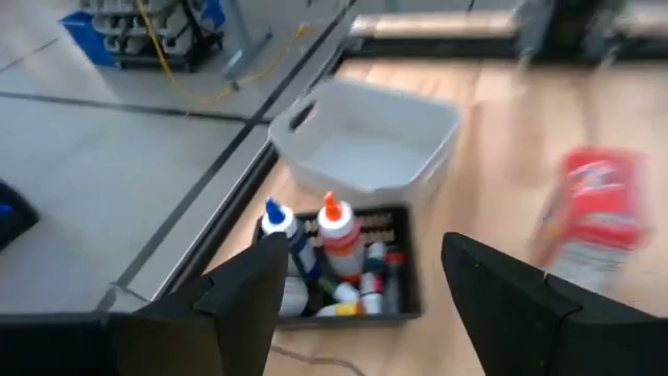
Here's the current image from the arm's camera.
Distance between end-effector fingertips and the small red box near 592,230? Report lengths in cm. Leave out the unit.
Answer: 17.5
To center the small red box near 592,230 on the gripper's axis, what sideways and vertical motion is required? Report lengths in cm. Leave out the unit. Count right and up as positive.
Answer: (14.7, -3.7)
